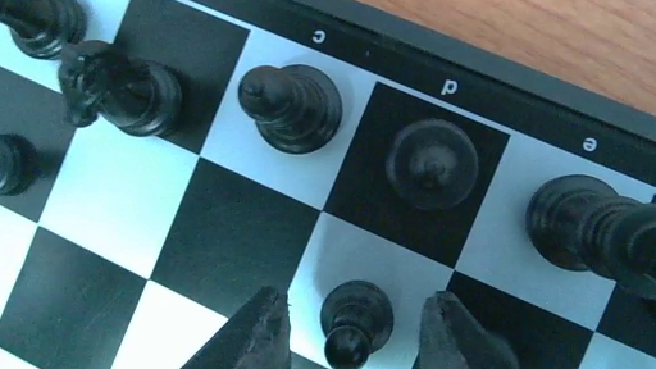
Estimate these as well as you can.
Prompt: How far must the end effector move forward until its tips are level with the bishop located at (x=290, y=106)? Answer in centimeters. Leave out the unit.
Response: 1.0

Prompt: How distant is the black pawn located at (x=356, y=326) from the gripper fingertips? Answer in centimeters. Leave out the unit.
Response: 0.6

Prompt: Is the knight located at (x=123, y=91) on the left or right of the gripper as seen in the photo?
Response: left

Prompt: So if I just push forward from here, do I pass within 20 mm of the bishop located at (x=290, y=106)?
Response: no

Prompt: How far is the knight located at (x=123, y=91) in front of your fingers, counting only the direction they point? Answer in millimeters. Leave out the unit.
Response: 23

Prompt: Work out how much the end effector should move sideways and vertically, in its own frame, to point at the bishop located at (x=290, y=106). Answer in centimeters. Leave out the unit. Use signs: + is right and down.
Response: (-1.2, -3.8)

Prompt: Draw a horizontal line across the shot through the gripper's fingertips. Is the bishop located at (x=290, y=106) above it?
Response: yes

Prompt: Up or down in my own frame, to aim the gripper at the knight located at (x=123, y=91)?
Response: up

